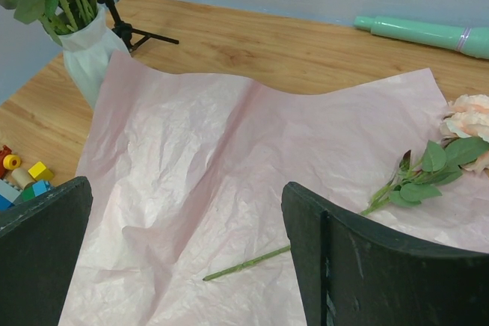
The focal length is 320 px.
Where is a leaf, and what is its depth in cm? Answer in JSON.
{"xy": [433, 159], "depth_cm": 38.2}
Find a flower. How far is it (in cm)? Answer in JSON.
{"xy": [470, 123], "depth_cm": 37.4}
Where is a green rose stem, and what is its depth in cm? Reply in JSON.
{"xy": [250, 263], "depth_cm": 38.9}
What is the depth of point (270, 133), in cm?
49.1
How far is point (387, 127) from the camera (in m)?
0.464
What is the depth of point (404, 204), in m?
0.378
